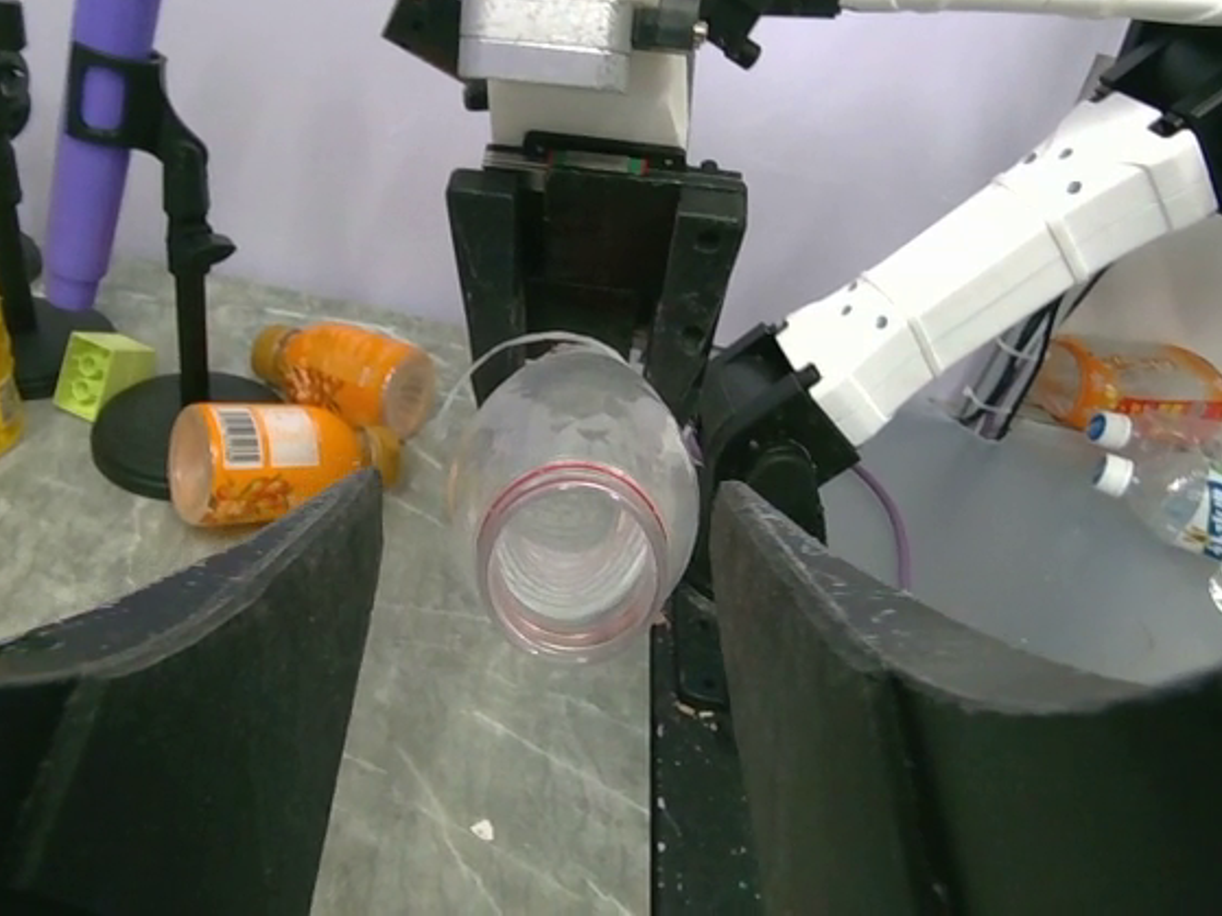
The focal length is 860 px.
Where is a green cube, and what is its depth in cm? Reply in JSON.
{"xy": [106, 363], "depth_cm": 52.0}
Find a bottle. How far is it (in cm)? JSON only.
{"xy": [372, 379], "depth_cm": 53.1}
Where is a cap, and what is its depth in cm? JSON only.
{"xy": [1115, 473], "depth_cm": 65.7}
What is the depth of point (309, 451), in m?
0.45
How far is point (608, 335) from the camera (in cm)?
30.7
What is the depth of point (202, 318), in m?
0.48
